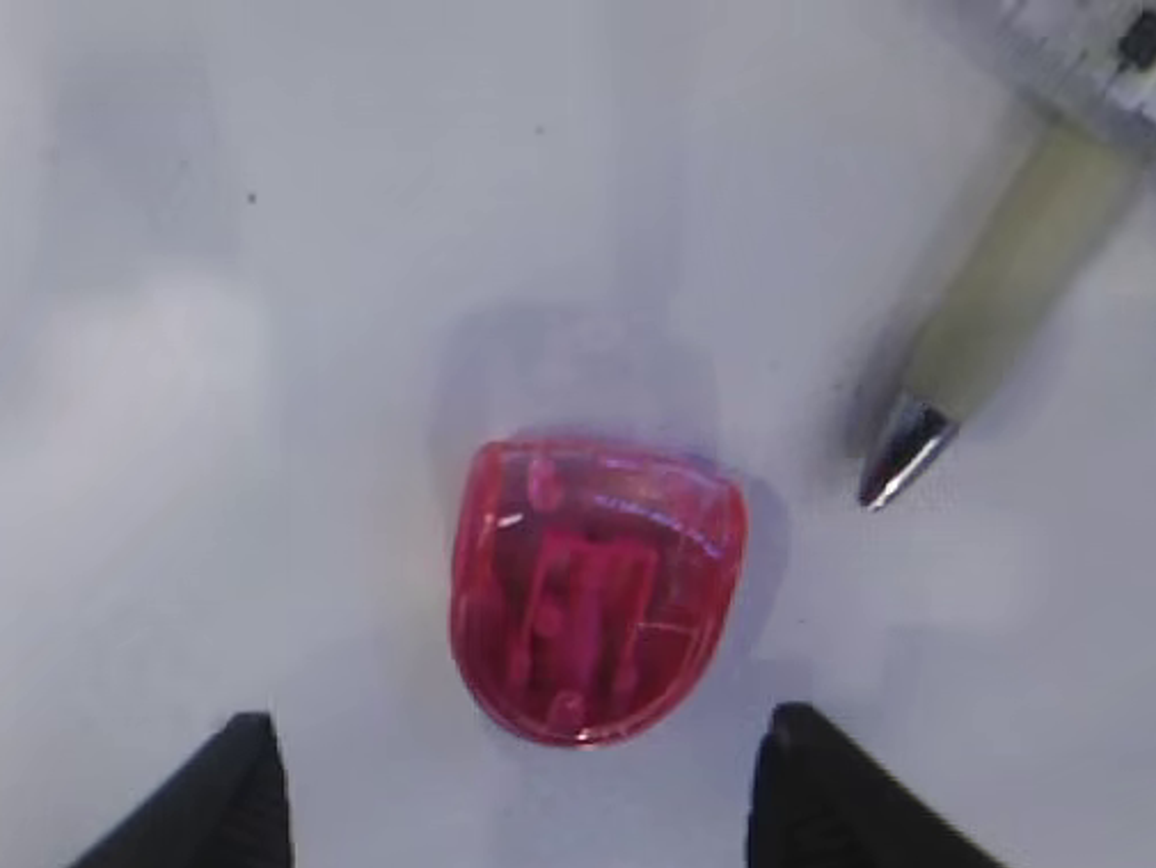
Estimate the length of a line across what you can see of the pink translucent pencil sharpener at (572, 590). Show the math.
Physical span ≈ 3.7 cm
Edges: (451, 572), (730, 614)
Span in the image = √((730 - 451)² + (614 - 572)²) = 282 px
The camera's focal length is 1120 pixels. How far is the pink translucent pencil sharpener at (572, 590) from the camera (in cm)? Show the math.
Depth = focal length × physical span / span in the image = 1120 × 3.7 / 282 = 14.7 cm
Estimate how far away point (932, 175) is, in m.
0.14
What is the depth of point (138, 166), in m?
0.14
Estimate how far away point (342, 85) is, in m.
0.14
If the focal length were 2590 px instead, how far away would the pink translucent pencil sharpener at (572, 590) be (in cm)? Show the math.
Depth = focal length × physical span / span in the image = 2590 × 3.7 / 282 = 34.0 cm
